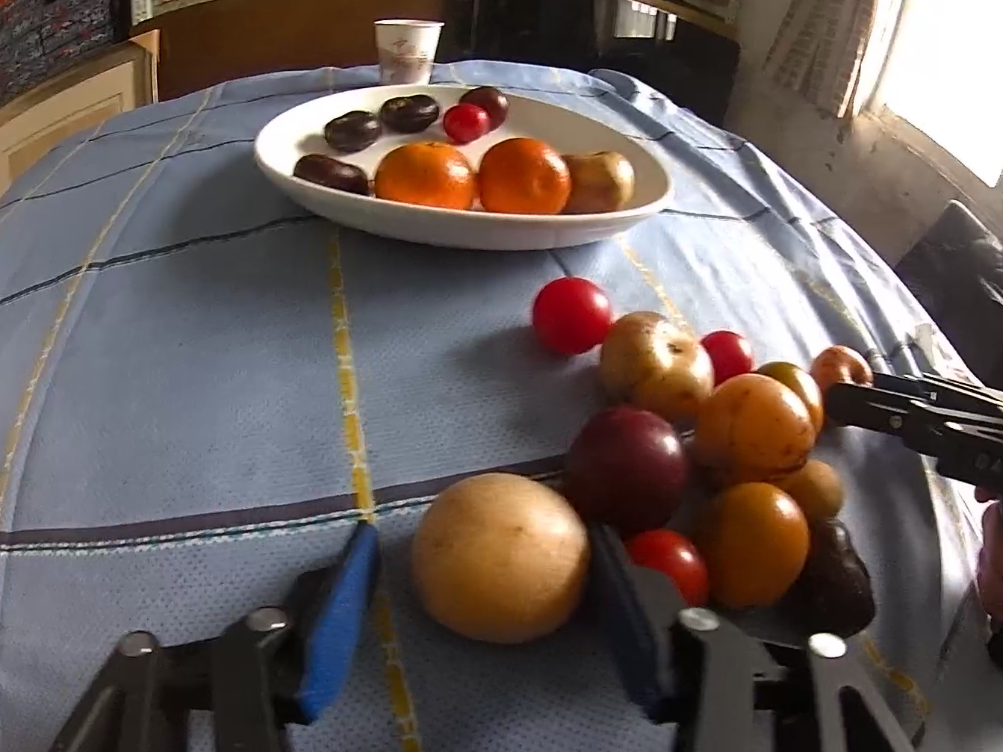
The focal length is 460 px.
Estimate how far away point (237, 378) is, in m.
0.154
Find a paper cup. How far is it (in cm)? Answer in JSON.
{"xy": [405, 42], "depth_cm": 35.9}
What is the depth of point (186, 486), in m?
0.126
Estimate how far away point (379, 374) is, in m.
0.164
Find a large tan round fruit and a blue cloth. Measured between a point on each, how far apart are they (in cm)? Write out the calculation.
Large tan round fruit: at (501, 552), depth ~ 10.1 cm
Blue cloth: at (148, 457), depth ~ 12.9 cm
Offset in the image plane ~ 12.1 cm
Depth offset = 12.9 - 10.1 = 2.8 cm
Straight-line distance = sqrt(offset in the image plane**2 + depth offset**2) = sqrt(12.1**2 + 2.8**2) = 12.4 cm
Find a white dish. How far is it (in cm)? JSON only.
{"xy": [290, 137], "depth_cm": 23.7}
